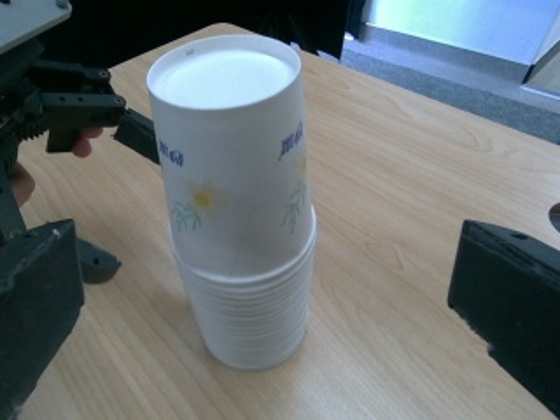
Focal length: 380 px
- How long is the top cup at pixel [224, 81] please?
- 9.4 cm
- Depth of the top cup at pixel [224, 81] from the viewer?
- 12.8 cm
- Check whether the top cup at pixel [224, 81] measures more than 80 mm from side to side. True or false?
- false
